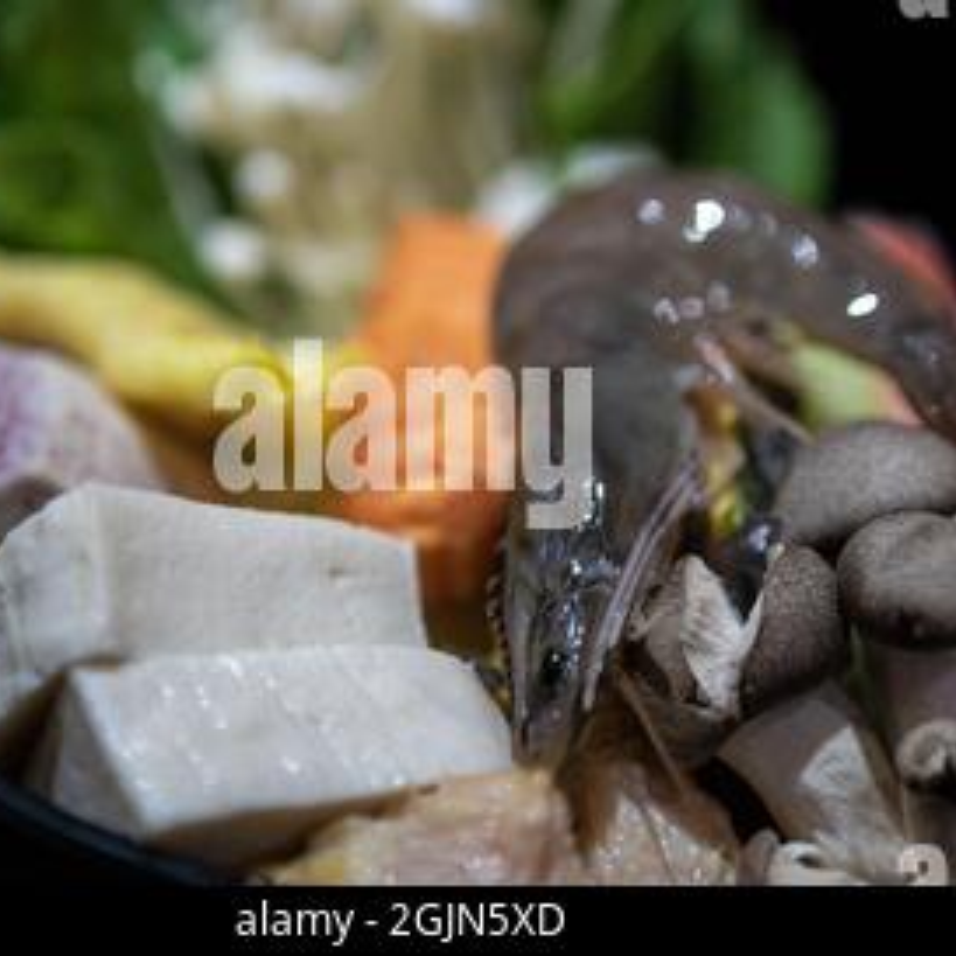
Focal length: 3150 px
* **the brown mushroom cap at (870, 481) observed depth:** 0.366 meters
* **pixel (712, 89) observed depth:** 0.591 meters
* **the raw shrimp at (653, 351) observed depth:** 0.413 meters
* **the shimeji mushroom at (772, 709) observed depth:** 0.363 meters
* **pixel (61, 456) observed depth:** 0.404 meters
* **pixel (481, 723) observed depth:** 0.370 meters
